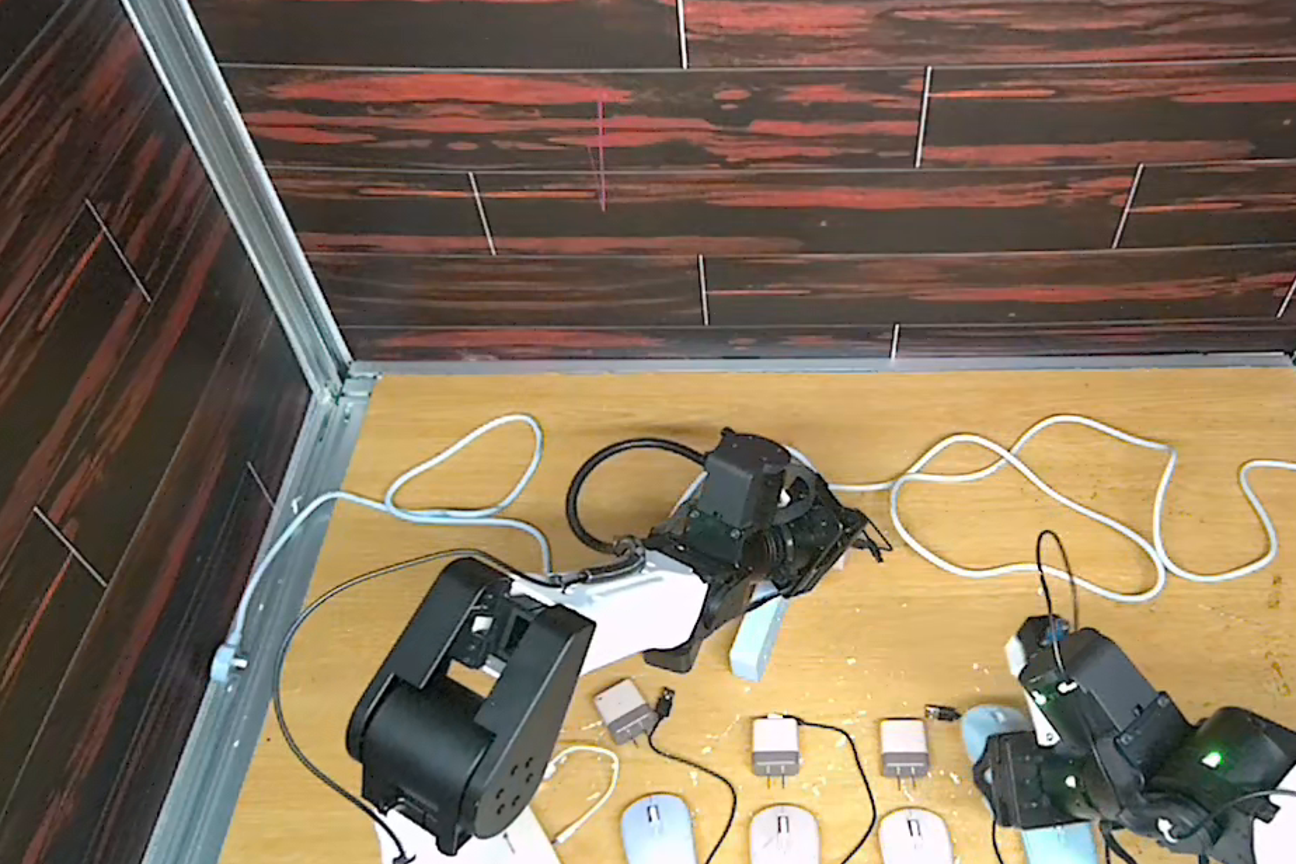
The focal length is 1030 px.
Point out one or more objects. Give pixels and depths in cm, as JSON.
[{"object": "white charging cable", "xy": [615, 788], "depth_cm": 89.7}, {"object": "white mouse", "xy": [658, 832], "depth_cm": 84.7}, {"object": "white cable left side", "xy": [229, 662], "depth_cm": 101.4}]
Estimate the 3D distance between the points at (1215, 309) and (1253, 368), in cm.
9.1
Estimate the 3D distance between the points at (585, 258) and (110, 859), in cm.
70.9
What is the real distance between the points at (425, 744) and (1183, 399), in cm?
97.1
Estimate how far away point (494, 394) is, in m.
1.223
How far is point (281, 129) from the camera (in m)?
1.014
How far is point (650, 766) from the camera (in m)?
0.913
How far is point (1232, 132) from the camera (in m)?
1.017
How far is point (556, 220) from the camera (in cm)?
106.2
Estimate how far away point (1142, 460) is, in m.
1.113
